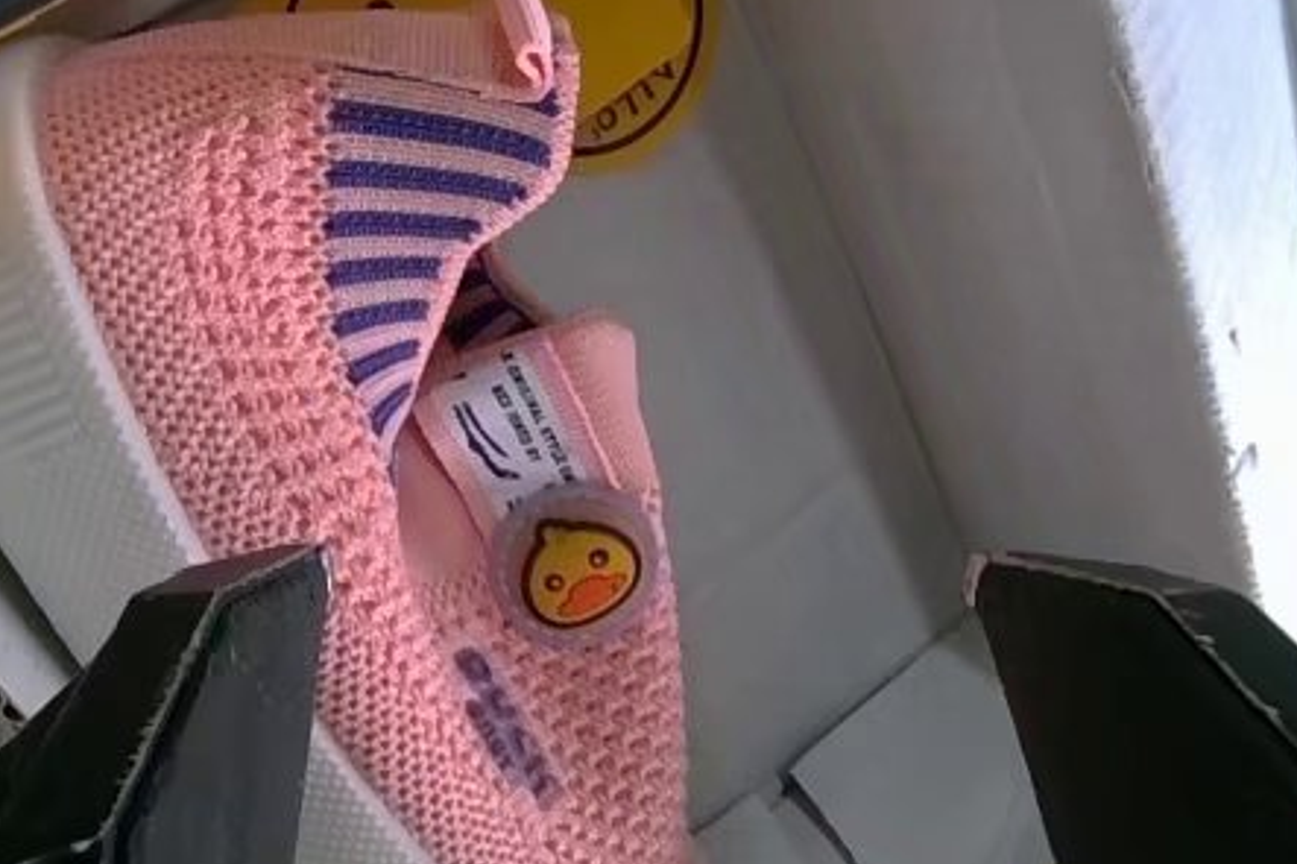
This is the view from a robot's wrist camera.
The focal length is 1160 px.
Camera-frame coordinates of the pink shoe (x right, y up, z backward), in centimetres? (-3.8, 2.5, -10.7)
Where would the small round duck badge be in the camera's coordinate system (x right, y up, z backward)? Give x, y, z in centimetres. (0.1, -0.2, -15.1)
